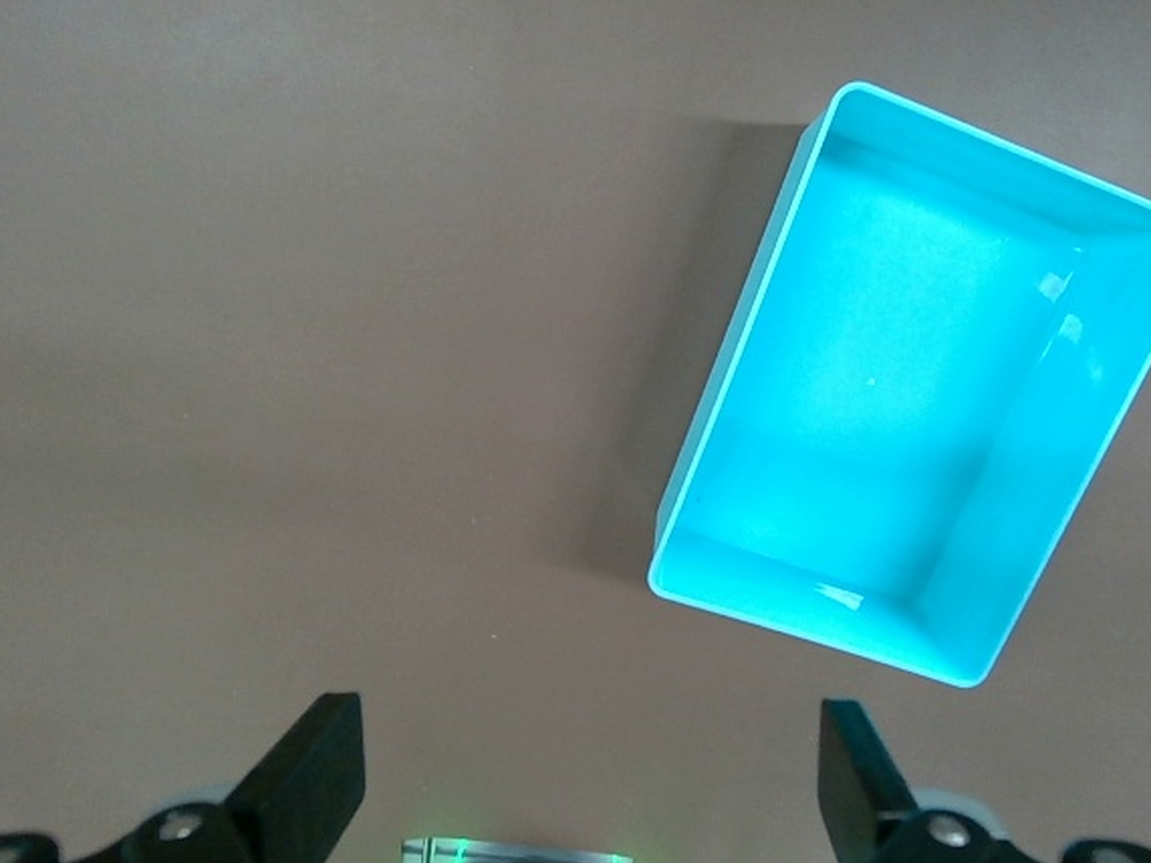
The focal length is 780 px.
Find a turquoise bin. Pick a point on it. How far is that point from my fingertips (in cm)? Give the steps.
Where the fingertips would meet: pixel (598, 716), depth ≈ 16.4 cm
Turquoise bin: pixel (956, 309), depth ≈ 54.8 cm
Forward = object depth − fingertip depth = 54.8 − 16.4 = 38.4 cm
Right of the fingertips ≈ 22.7 cm
Down from the fingertips ≈ -14.7 cm
Straight-line distance = √(forward² + right² + down²) = √(38.4² + 22.7² + (-14.7)²) = 47.0 cm
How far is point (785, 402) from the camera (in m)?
0.56
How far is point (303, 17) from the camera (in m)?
0.48
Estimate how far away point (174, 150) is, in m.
0.50
